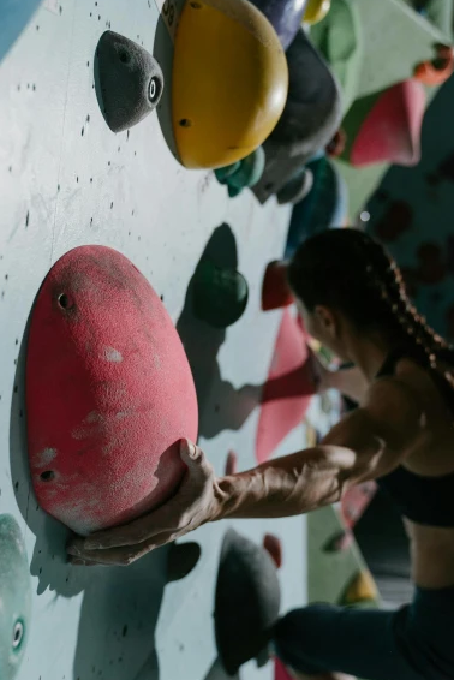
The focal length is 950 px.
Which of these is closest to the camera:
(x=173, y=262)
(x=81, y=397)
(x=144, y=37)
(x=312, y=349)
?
(x=81, y=397)

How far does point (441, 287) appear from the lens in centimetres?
405

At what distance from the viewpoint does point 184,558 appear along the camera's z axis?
1412mm

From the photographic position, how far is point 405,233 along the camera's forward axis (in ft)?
13.4

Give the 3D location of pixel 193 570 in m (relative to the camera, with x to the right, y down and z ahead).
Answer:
(-0.05, 0.36, 1.50)

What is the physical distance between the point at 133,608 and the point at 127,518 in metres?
0.36

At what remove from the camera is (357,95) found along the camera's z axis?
7.31ft

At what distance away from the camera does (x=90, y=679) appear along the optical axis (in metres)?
1.15

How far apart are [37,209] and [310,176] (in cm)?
104

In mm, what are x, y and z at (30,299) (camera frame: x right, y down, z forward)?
(-178, -36, 867)

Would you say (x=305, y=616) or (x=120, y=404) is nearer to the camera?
(x=120, y=404)

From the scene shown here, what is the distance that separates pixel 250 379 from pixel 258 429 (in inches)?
4.8

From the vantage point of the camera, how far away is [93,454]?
90cm

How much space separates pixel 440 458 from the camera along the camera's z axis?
4.54 ft

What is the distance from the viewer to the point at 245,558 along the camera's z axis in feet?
5.47

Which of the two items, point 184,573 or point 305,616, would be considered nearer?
point 184,573

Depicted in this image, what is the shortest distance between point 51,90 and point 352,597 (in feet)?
5.68

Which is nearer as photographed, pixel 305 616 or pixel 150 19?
pixel 150 19

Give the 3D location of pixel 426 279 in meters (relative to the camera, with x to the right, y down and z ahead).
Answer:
(0.85, -0.26, 4.03)

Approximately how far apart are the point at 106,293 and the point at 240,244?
68cm

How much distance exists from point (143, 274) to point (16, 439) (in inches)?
13.5

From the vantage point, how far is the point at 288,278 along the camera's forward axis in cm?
165

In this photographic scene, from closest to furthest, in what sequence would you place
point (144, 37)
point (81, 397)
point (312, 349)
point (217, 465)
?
point (81, 397)
point (144, 37)
point (217, 465)
point (312, 349)
